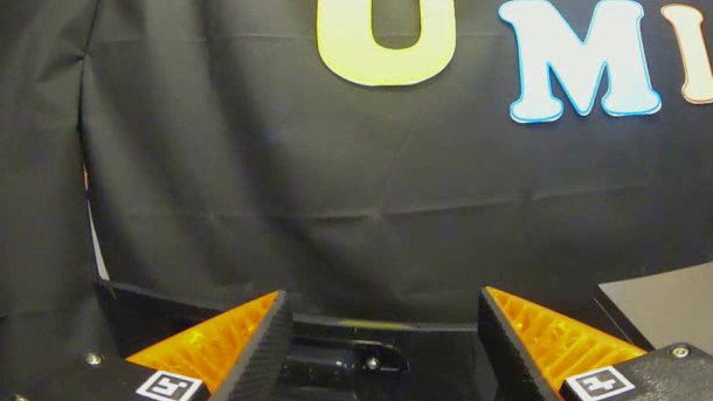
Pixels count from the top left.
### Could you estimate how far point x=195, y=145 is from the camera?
664 millimetres

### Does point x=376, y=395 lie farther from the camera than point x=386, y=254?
nope

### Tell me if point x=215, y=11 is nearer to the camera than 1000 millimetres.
yep

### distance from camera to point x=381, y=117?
706 millimetres

